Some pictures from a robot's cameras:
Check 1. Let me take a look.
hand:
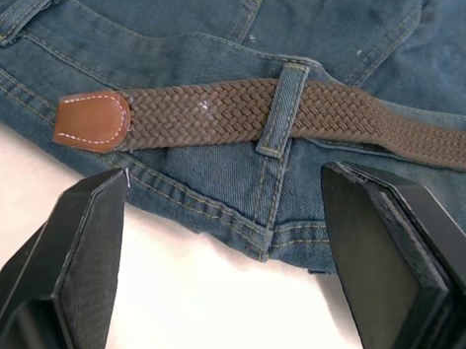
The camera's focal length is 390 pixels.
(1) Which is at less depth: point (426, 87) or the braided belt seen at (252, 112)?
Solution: braided belt seen at (252, 112)
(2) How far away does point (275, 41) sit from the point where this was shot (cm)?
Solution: 24.3
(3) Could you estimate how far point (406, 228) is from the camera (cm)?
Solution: 6.7
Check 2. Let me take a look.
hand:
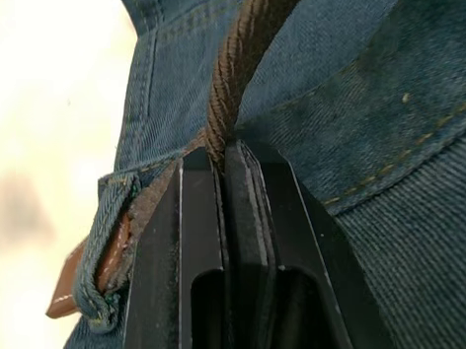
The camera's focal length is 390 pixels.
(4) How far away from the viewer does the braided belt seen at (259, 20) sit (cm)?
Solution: 7.3
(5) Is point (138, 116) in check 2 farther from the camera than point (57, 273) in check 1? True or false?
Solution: true
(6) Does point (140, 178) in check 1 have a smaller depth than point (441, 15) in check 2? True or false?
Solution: false
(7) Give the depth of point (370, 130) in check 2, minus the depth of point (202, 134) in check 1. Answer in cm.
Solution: -9.5
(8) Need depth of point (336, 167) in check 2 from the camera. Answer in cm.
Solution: 9.5
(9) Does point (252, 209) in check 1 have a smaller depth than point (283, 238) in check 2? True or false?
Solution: false
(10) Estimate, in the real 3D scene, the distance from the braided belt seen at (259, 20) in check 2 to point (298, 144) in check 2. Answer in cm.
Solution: 4.1
